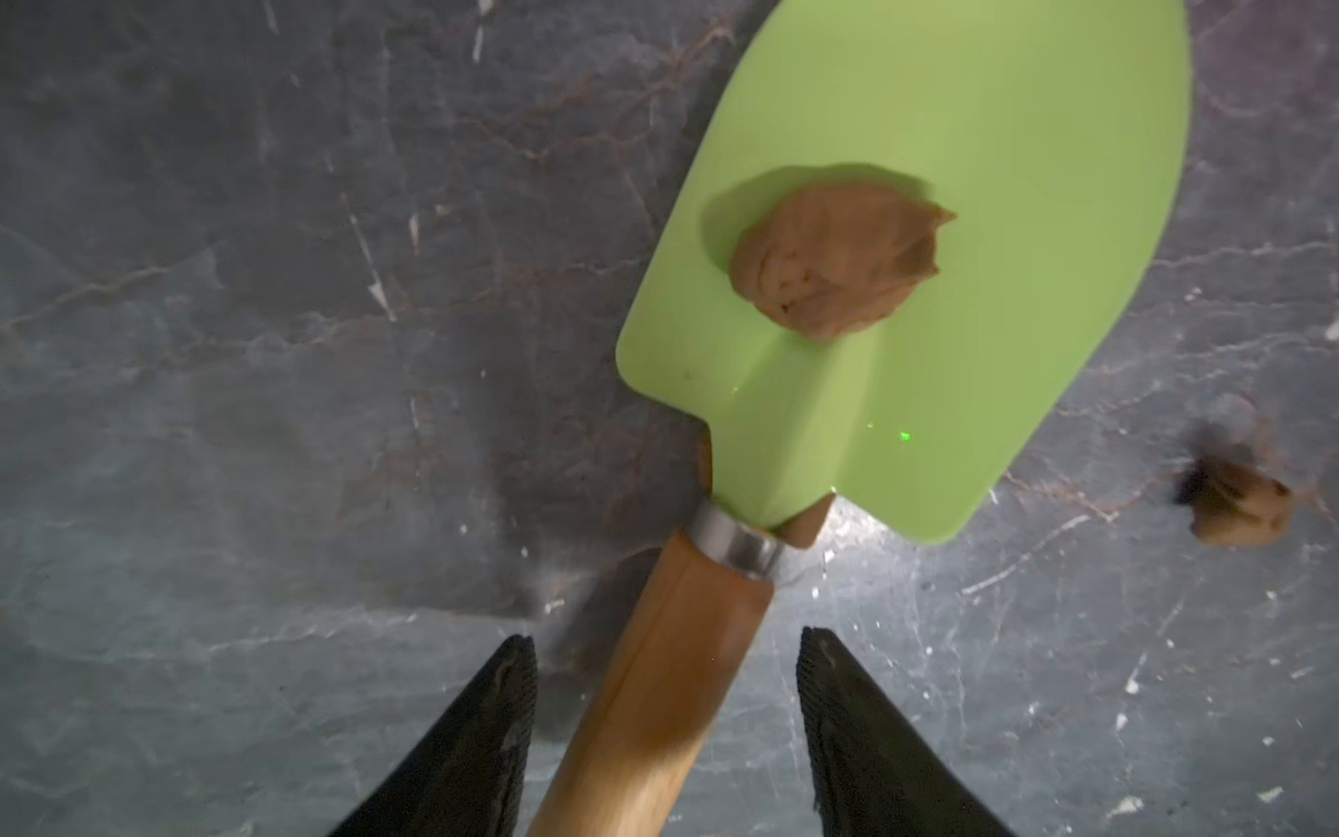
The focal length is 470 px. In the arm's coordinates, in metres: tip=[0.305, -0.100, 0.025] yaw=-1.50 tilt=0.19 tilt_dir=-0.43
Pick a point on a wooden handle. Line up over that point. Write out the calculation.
Wooden handle: at (674, 688)
Going straight down, the gripper lands at: (668, 665)
Offset right in the picture ≈ 0.000 m
Offset up in the picture ≈ 0.006 m (measured in the arm's xy plane; from this camera angle, the point appears below the landing spot)
Picture right, in the arm's axes = (cos(yaw), sin(yaw)) = (cos(-1.50), sin(-1.50)) = (0.071, -0.997)
Picture up, in the arm's axes = (-sin(yaw), cos(yaw)) = (0.997, 0.071)
Move = offset right · picture right + offset up · picture up = 0.000 · (0.071, -0.997) + 0.006 · (0.997, 0.071) = (0.006, 0.000) m
New position = tip + move = (0.305, -0.100) + (0.006, 0.000) = (0.311, -0.100) m
Length of the move = √(0.006² + 0.000²) = 0.006 m
Lined up before moving (within 0.02 m)? 0.006 < 0.02, so yes
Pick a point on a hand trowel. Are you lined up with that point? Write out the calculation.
Hand trowel: at (1033, 238)
Going straight down, the gripper lands at: (668, 665)
Offset right in the picture ≈ 0.065 m
Offset up in the picture ≈ 0.078 m
Picture right, in the arm's axes = (cos(yaw), sin(yaw)) = (cos(-1.50), sin(-1.50)) = (0.071, -0.997)
Picture up, in the arm's axes = (-sin(yaw), cos(yaw)) = (0.997, 0.071)
Move = offset right · picture right + offset up · picture up = 0.065 · (0.071, -0.997) + 0.078 · (0.997, 0.071) = (0.082, -0.059) m
New position = tip + move = (0.305, -0.100) + (0.082, -0.059) = (0.387, -0.159) m
Length of the move = √(0.082² + (-0.059)²) = 0.101 m
Lined up (within 0.02 m)? 0.101 ≥ 0.02, so no
